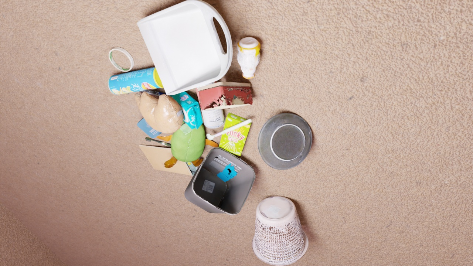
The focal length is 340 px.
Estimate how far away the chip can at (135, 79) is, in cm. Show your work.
Edges: (108, 85), (159, 77)
Physical size across the view: about 16.9 cm
Size in pixels = sqrt((159 - 108)^2 + (85 - 77)^2) = 52 px
Depth = focal length * physical size / size in pixels = 340 * 16.9 / 52 = 110.5 cm
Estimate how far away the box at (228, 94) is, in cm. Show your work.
Edges: (197, 97), (252, 93)
Physical size across the view: about 15.5 cm
Size in pixels = sqrt((252 - 197)^2 + (97 - 93)^2) = 55 px
Depth = focal length * physical size / size in pixels = 340 * 15.5 / 55 = 95.8 cm
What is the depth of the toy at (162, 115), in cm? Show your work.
Edges: (139, 111), (182, 111)
Physical size across the view: about 13.7 cm
Size in pixels = 182 - 139 = 43 px
Depth = focal length * physical size / size in pixels = 340 * 13.7 / 43 = 108.3 cm
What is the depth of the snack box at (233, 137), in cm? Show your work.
Edges: (240, 116), (228, 151)
Physical size across the view: about 12.7 cm
Size in pixels = sqrt((240 - 228)^2 + (151 - 116)^2) = 37 px
Depth = focal length * physical size / size in pixels = 340 * 12.7 / 37 = 116.7 cm
